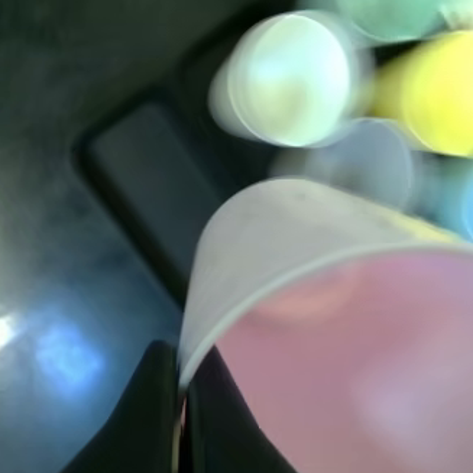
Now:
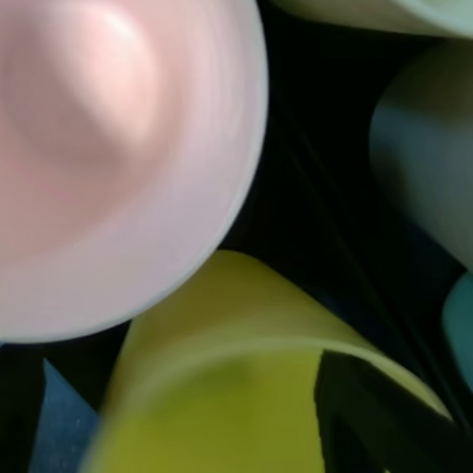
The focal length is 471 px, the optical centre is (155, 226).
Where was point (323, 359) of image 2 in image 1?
on the gripper
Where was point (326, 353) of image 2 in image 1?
on the gripper
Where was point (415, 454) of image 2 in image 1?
on the gripper
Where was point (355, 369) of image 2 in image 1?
on the gripper
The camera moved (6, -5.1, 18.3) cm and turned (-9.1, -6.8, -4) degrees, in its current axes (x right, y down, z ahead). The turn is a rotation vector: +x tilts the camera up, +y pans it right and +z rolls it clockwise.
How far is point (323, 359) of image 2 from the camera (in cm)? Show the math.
Match in image 1: it moves with the camera, so can't triangulate
Estimated depth ≈ 9.1 cm
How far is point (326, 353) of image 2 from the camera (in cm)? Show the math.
Match in image 1: it moves with the camera, so can't triangulate
Estimated depth ≈ 9.0 cm
